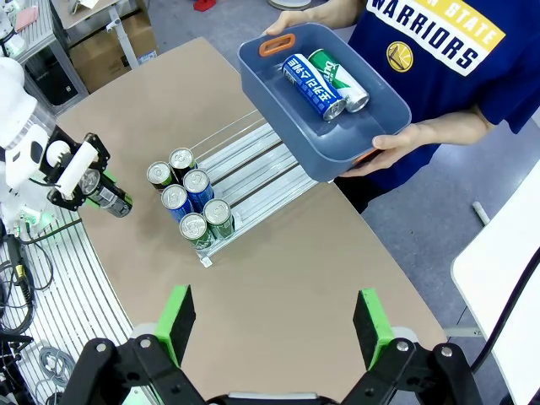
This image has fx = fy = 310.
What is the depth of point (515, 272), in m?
0.697
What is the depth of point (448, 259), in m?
1.613
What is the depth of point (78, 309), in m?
0.739
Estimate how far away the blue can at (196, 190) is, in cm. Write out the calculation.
Real size ≈ 5.0 cm
Opposite edges: (187, 194), (211, 186)
Size in the image = √((211 − 187)² + (194 − 186)²) = 25 px
Distance from the camera = focal length × real size ÷ size in the image = 310 × 5.0 ÷ 25 = 62.0 cm
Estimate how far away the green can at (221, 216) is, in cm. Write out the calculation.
Real size ≈ 4.6 cm
Opposite edges: (208, 223), (230, 212)
Size in the image = √((230 − 208)² + (223 − 212)²) = 25 px
Distance from the camera = focal length × real size ÷ size in the image = 310 × 4.6 ÷ 25 = 57.0 cm
